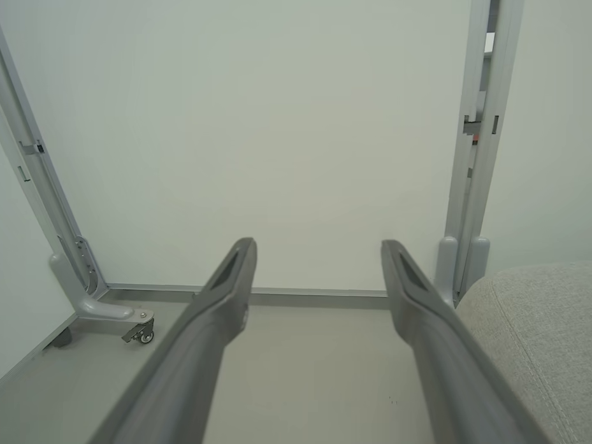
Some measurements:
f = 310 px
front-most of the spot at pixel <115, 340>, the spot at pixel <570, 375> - The spot at pixel <570, 375>.
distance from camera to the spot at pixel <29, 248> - 67.5 cm.
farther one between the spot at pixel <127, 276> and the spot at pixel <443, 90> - The spot at pixel <127, 276>.
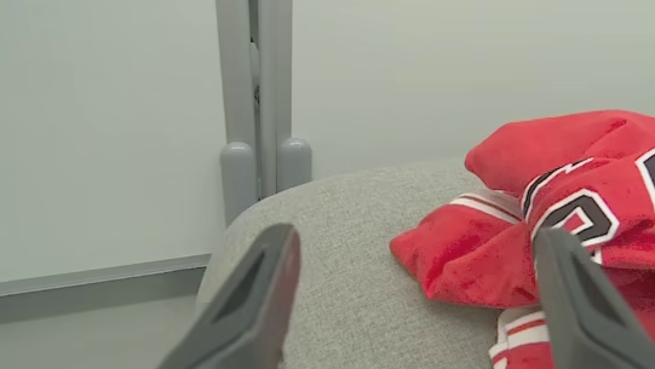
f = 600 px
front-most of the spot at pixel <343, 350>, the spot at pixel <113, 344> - The spot at pixel <343, 350>.
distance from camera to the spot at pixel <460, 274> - 27.4 cm.
